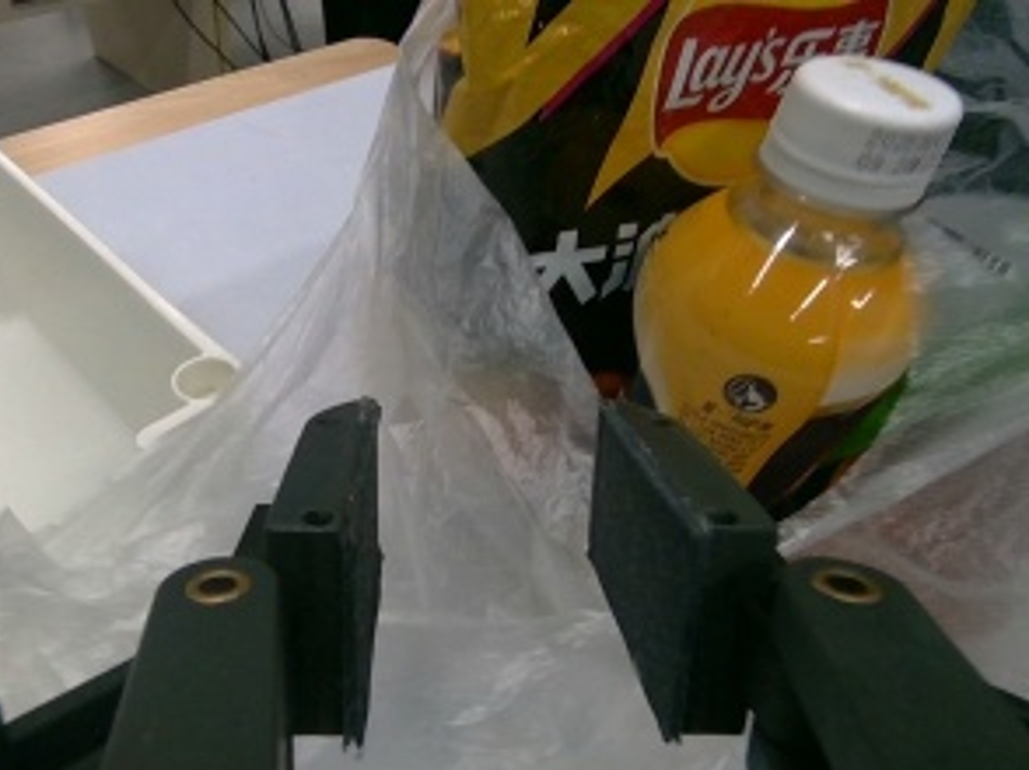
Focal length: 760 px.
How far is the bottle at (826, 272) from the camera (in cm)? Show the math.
Real size ≈ 4.9 cm
Opposite edges: (723, 189), (911, 341)
Size in pixels = √((911 − 723)² + (341 − 189)²) = 242 px
Depth = focal length × real size ÷ size in pixels = 760 × 4.9 ÷ 242 = 15.4 cm
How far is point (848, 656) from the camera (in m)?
0.06
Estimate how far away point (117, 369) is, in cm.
25.7
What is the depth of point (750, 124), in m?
0.21
